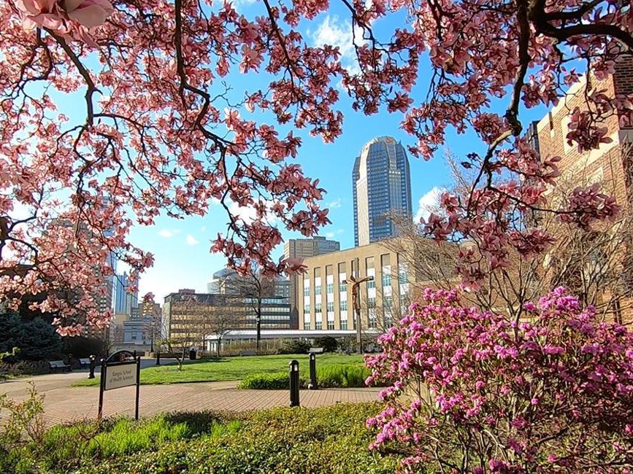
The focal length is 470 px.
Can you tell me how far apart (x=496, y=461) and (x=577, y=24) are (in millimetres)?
2627

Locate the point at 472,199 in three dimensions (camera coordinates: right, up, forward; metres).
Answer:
(1.06, 0.26, 3.21)

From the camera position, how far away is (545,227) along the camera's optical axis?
337 inches

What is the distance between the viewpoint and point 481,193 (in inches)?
126

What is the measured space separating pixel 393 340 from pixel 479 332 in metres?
0.69

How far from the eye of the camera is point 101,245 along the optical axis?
6.96m

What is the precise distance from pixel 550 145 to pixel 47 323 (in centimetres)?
2972

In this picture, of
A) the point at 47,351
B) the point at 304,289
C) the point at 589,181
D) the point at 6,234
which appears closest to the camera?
the point at 6,234

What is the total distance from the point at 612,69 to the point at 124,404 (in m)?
11.1

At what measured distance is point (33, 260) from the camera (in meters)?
6.49

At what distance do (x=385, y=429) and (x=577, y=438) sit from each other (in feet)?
4.31

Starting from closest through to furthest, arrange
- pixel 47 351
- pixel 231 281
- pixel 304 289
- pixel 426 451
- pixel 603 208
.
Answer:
1. pixel 603 208
2. pixel 426 451
3. pixel 47 351
4. pixel 231 281
5. pixel 304 289

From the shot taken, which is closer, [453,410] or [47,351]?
[453,410]

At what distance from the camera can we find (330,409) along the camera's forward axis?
310 inches

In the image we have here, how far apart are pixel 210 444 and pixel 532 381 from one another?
3.31 metres

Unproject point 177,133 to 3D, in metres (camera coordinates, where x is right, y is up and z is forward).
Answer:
(-1.50, 1.12, 5.03)

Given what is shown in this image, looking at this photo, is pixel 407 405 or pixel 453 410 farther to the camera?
pixel 407 405

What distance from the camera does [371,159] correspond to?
7388cm

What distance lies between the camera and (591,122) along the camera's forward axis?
2827 millimetres

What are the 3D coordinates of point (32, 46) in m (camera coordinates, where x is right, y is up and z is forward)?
(-2.89, 1.94, 4.71)

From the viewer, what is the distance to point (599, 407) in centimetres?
304

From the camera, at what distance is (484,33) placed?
3561 mm

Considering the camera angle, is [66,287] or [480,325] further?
[66,287]
